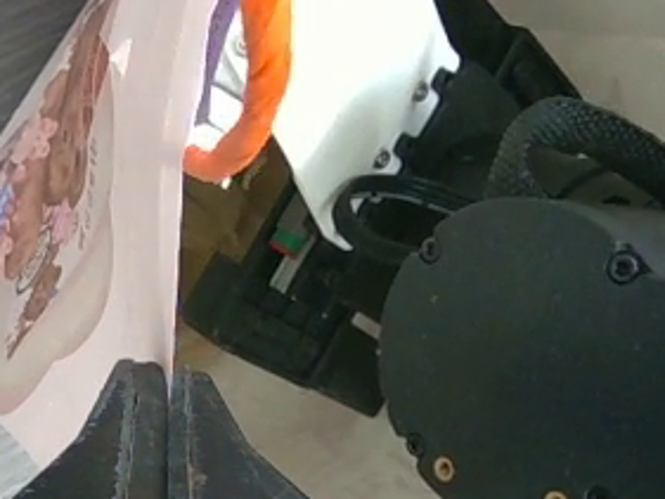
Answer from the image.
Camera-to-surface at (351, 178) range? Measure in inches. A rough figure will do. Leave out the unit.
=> 9
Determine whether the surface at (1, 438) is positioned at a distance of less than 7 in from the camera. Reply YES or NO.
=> NO
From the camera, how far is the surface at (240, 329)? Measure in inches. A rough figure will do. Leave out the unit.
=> 10
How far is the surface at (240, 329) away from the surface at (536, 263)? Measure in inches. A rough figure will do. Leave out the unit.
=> 5
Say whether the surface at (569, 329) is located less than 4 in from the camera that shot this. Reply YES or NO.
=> NO
